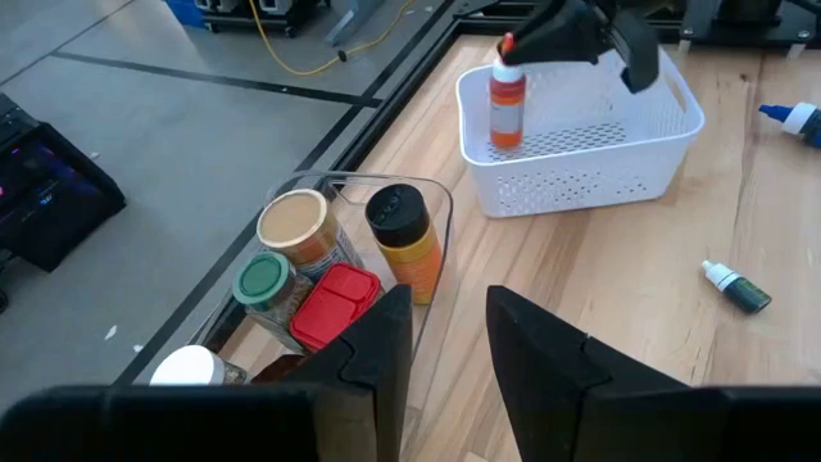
Question: If the green-lidded jar at (x=272, y=289) had been mistakenly moved to exactly where the black lid at (x=398, y=217) is, which way would it need to go back in the image, right or left?
Answer: left

Question: Which direction, left or right, do you sweep the red lid at (x=340, y=299) to get it closer to the gripper, as the camera sees it?
Answer: right

Question: If you push the tan-lidded jar at (x=300, y=231) sideways from its left side, as seen from the camera, does it move toward the gripper or away from the gripper?
Answer: toward the gripper

Question: A gripper heading camera-left to come level with the tan-lidded jar at (x=300, y=231) halts here. Which error is this, stopped short or overshot?
Answer: stopped short

Question: If a line-scan sensor read this frame column by column starting from the left edge, which would it capture first, the green-lidded jar at (x=272, y=289) or the black lid at (x=398, y=217)?
Answer: the green-lidded jar

